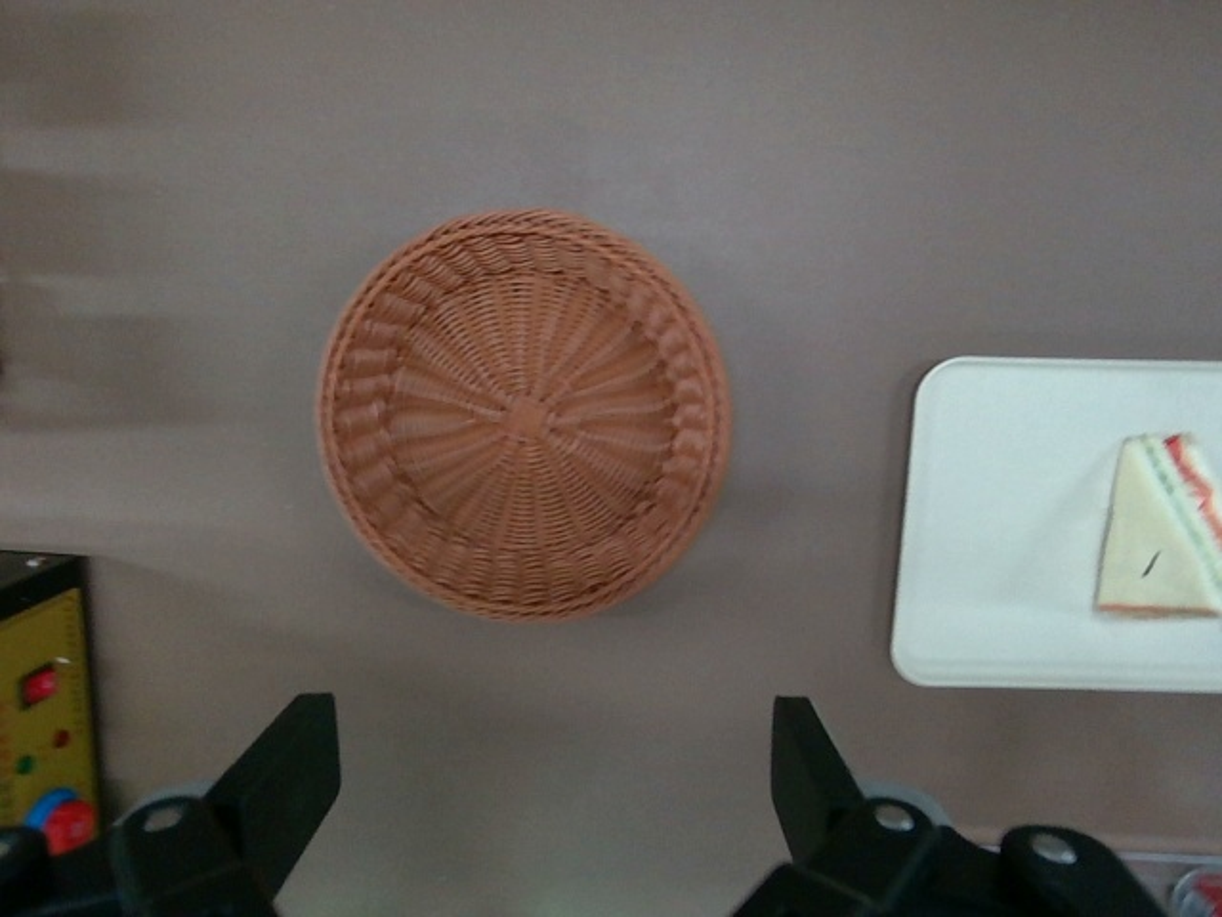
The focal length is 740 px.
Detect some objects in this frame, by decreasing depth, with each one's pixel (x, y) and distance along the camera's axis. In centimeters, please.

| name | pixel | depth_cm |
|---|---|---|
| white rectangular tray | [1012, 461] | 57.5 |
| yellow black control box | [48, 749] | 57.4 |
| brown wicker basket | [524, 415] | 56.6 |

